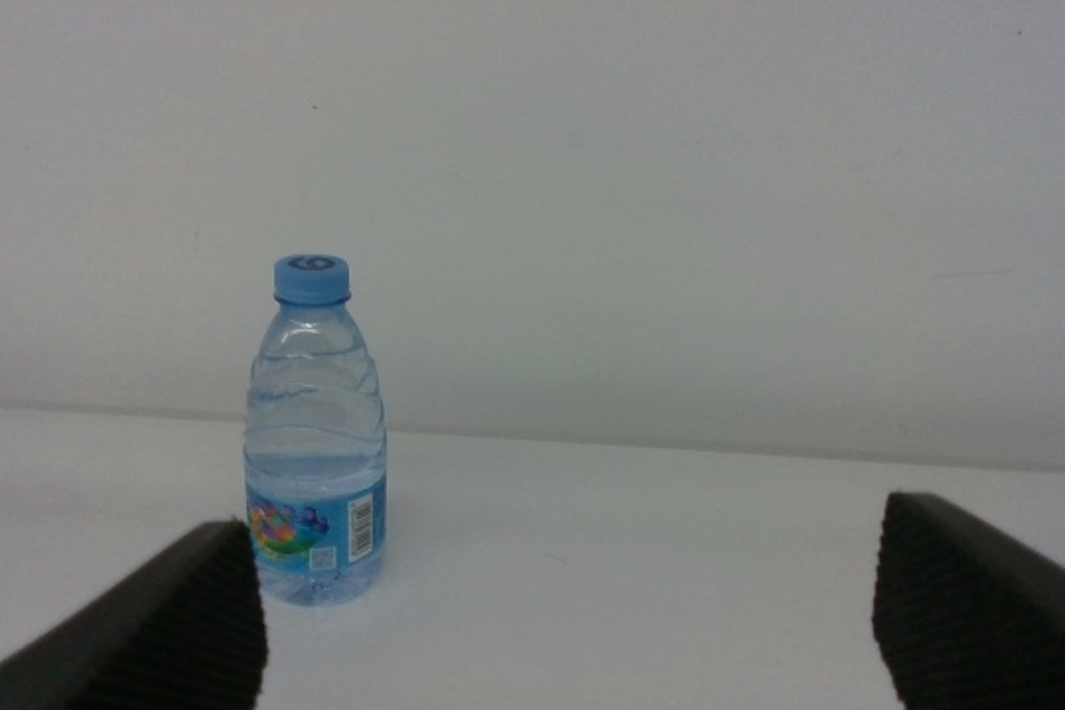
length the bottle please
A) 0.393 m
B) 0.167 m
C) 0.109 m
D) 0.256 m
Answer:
B
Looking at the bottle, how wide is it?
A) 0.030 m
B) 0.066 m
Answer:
B
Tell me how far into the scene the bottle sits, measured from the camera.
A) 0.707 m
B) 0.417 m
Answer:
B
